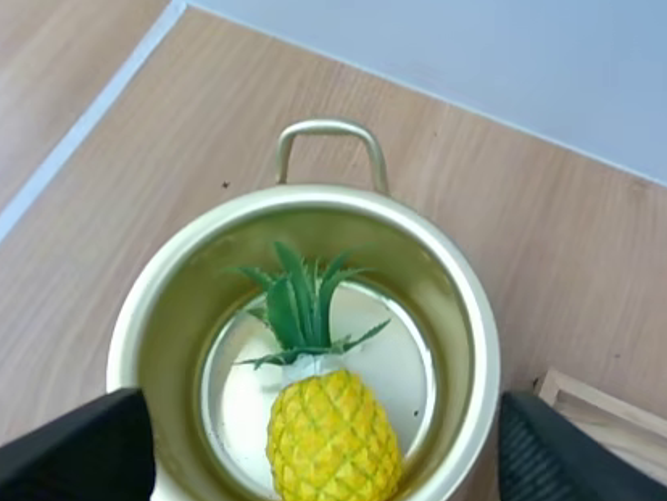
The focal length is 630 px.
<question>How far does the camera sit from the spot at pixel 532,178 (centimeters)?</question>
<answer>Its depth is about 38.7 centimeters.</answer>
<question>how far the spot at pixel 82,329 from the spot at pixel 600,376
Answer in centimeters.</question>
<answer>It's about 28.8 centimeters.</answer>
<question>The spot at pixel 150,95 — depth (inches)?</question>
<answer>The depth is 17.2 inches.</answer>
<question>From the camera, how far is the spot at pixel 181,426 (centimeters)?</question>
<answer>Maybe 29.9 centimeters.</answer>
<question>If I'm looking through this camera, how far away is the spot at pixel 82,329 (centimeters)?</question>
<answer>The depth is 36.5 centimeters.</answer>
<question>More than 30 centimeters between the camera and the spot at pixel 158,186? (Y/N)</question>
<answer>Y.</answer>
